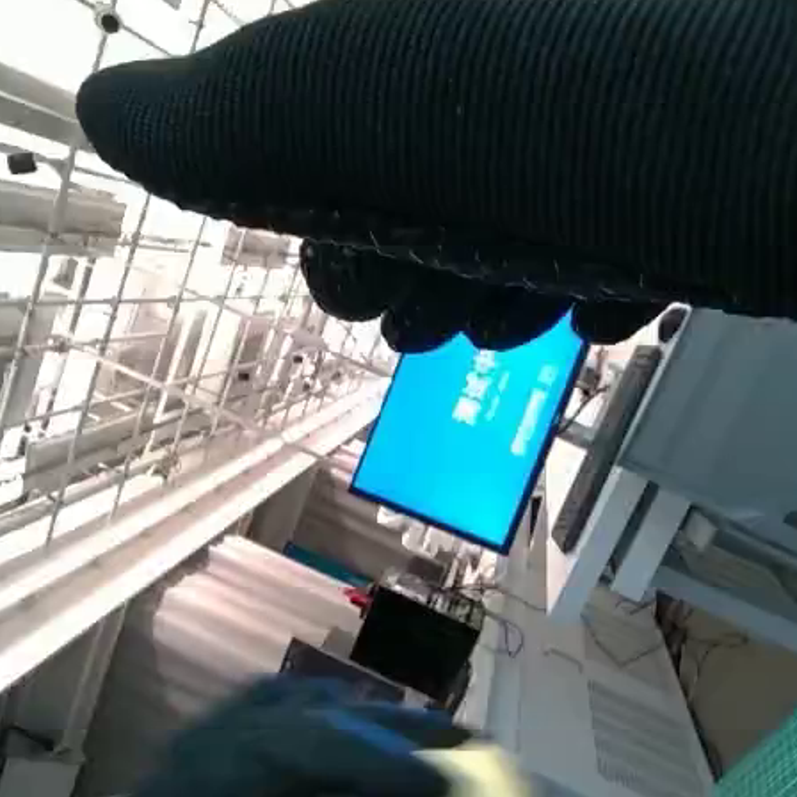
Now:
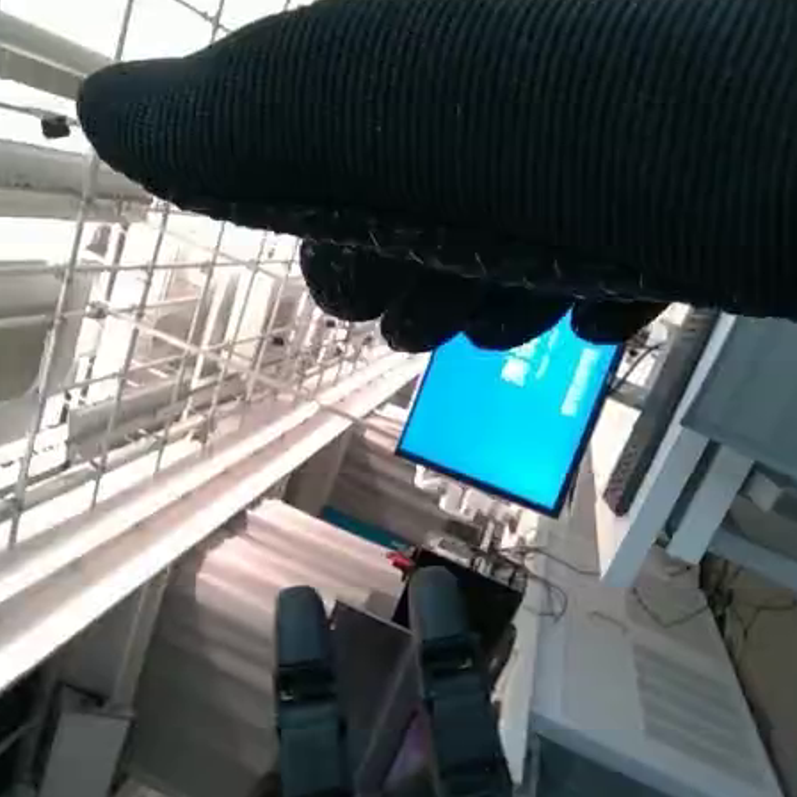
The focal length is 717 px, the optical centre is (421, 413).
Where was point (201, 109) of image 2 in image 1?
on the gripper
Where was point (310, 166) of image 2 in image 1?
on the gripper
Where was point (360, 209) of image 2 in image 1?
on the gripper
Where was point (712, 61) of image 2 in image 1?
on the gripper
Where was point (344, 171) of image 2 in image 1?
on the gripper
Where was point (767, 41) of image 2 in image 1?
on the gripper
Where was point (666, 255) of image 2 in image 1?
on the gripper
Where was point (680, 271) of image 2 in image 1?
on the gripper
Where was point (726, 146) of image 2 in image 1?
on the gripper
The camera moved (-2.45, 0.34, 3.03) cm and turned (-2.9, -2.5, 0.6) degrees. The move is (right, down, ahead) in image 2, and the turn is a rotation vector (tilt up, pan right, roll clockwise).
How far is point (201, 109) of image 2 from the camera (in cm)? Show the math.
Same point in image 1: it moves with the camera, so can't triangulate
Depth ≈ 6.9 cm
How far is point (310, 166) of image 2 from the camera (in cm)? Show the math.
Same point in image 1: it moves with the camera, so can't triangulate
Depth ≈ 6.5 cm
